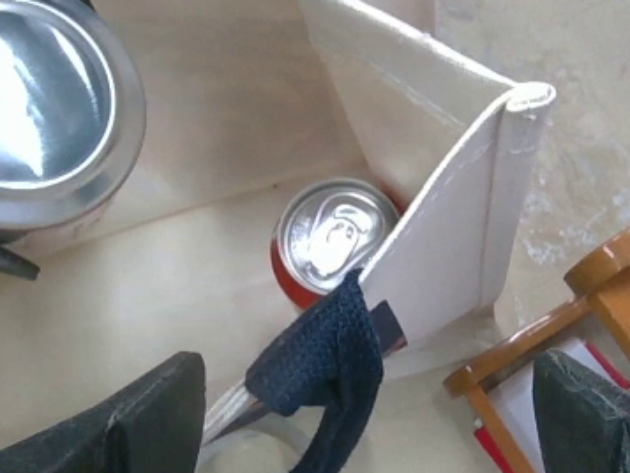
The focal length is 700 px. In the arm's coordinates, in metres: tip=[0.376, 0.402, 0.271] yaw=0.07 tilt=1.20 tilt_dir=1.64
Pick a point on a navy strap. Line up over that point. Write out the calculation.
Navy strap: at (318, 389)
Where the gripper would land: (370, 388)
Offset right in the picture ≈ -0.014 m
Offset up in the picture ≈ 0.000 m
Picture right, in the arm's axes = (cos(yaw), sin(yaw)) = (cos(0.07), sin(0.07)) = (0.998, 0.070)
Picture up, in the arm's axes = (-sin(yaw), cos(yaw)) = (-0.070, 0.998)
Move = offset right * picture right + offset up * picture up = -0.014 * (0.998, 0.070) + 0.000 * (-0.070, 0.998) = (-0.014, -0.001) m
New position = tip + move = (0.376, 0.402) + (-0.014, -0.001) = (0.362, 0.401) m
Distance to move = sqrt((-0.014)^2 + (-0.001)^2) = 0.014 m
Lined up to begin with (within 0.02 m)? 0.014 < 0.02, so yes
